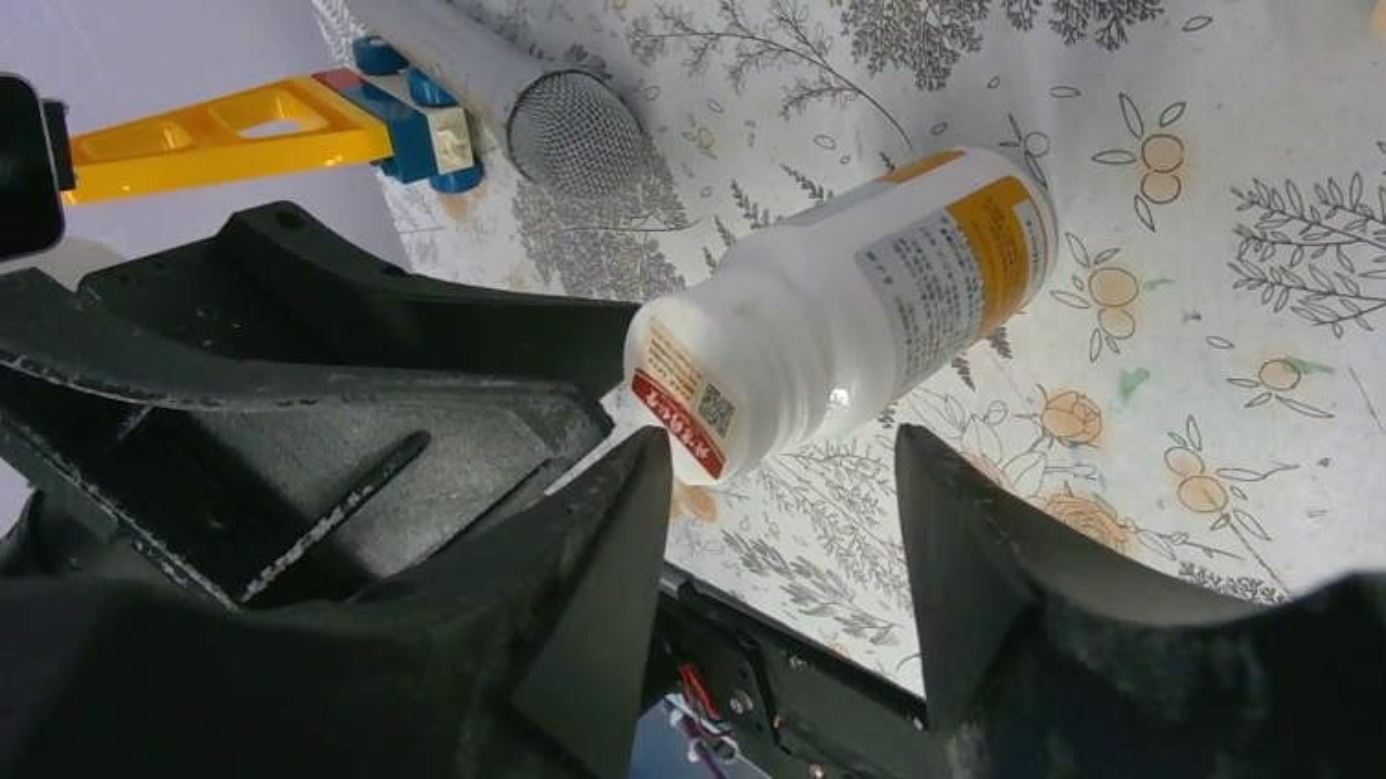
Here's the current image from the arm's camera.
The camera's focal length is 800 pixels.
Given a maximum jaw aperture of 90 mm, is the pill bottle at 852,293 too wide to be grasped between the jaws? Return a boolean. false
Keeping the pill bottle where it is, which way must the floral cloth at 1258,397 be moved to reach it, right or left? left
